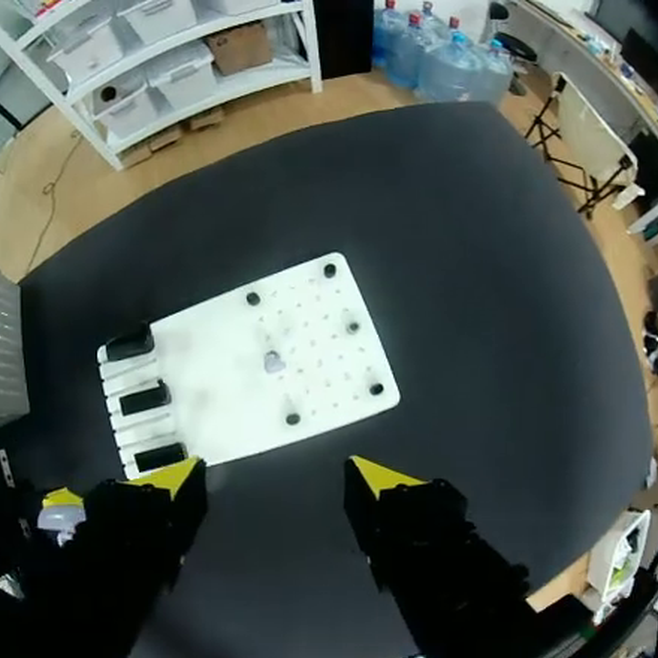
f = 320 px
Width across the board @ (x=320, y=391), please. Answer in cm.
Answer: ~16.0 centimetres
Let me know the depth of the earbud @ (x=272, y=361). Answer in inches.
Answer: ~10.6 inches
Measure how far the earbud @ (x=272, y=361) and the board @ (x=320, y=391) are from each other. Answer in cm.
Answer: ~5.4 centimetres
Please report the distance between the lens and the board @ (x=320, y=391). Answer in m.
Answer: ~0.287 metres
